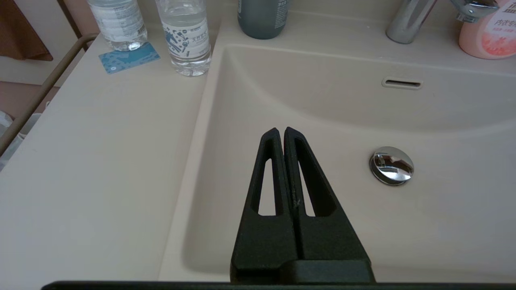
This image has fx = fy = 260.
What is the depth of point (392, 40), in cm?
43.4
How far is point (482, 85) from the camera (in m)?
0.414
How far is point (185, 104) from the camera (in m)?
0.396
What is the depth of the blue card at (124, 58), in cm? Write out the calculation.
Actual span ≈ 8.8 cm
Endpoints: (103, 65), (154, 49)
Span in pixels = √((154 - 103)² + (65 - 49)²) = 53 px
Depth = focal length × actual span / span in pixels = 260 × 8.8 / 53 = 43.2 cm
